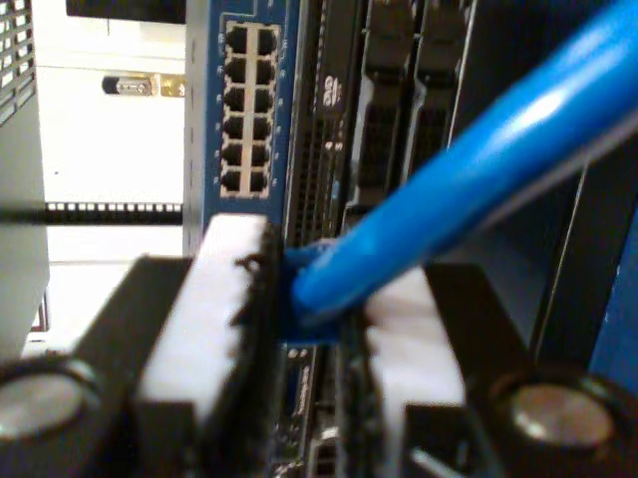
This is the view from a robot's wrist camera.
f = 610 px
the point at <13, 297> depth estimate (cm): 53.3
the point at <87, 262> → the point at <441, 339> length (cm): 331.9
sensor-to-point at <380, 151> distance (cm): 31.9
